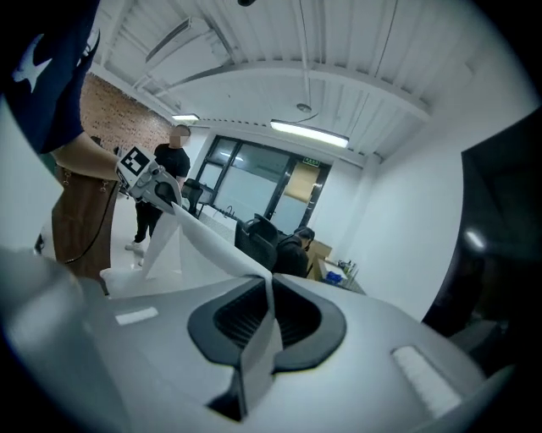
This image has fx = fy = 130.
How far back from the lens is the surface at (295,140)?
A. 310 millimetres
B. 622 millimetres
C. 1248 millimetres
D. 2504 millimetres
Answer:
D
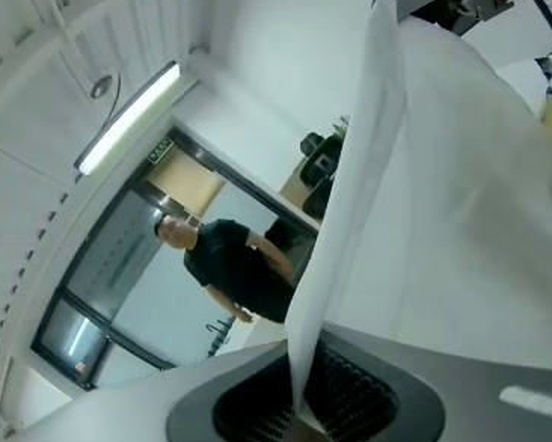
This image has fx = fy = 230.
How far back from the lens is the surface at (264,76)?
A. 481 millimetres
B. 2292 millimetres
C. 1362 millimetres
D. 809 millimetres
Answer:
B
